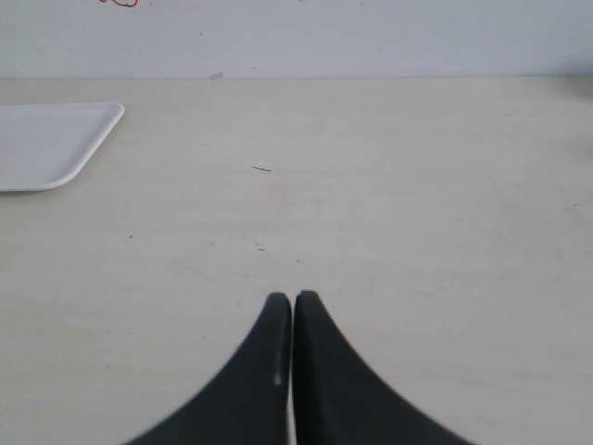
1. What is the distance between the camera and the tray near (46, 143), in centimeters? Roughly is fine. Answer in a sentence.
The tray near (46, 143) is at a depth of 54 centimeters.
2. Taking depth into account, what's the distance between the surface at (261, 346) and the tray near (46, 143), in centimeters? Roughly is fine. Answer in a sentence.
Measured in 3D, the distance from the surface at (261, 346) to the tray near (46, 143) is 54 centimeters.
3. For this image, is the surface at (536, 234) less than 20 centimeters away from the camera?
No.
